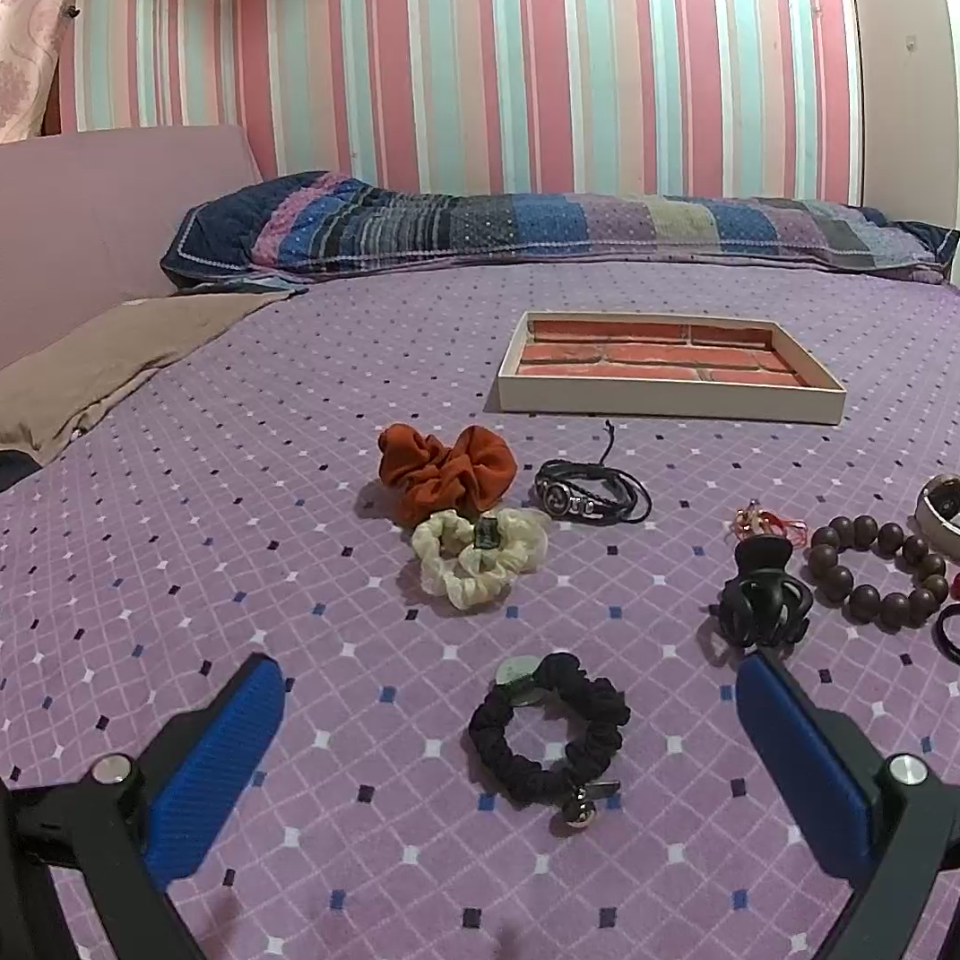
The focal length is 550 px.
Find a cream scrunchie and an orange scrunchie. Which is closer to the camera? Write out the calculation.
Cream scrunchie: at (462, 573), depth ≈ 29.4 cm
Orange scrunchie: at (468, 475), depth ≈ 32.5 cm
Depths: 29.4 < 32.5
Closer to the camera: cream scrunchie
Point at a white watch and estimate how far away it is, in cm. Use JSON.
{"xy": [946, 499], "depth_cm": 30.7}
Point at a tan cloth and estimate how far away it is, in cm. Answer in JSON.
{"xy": [59, 390], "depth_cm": 61.3}
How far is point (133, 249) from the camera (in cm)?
106.6
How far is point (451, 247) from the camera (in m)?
1.216
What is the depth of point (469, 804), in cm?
20.1
